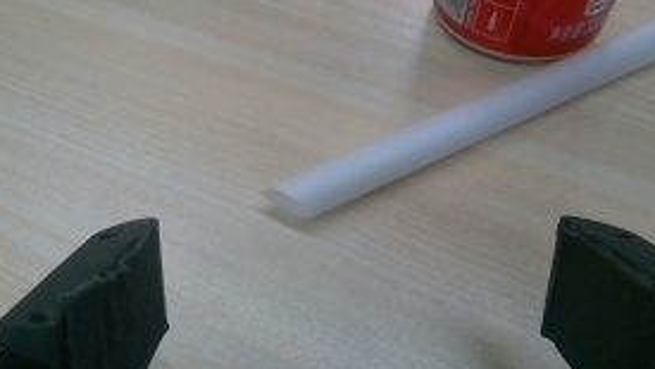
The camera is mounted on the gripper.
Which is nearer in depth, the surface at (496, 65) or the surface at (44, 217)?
The surface at (44, 217)
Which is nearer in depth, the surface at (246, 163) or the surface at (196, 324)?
The surface at (196, 324)
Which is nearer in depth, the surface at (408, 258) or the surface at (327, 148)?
The surface at (408, 258)
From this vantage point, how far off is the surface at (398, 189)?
About 143 millimeters
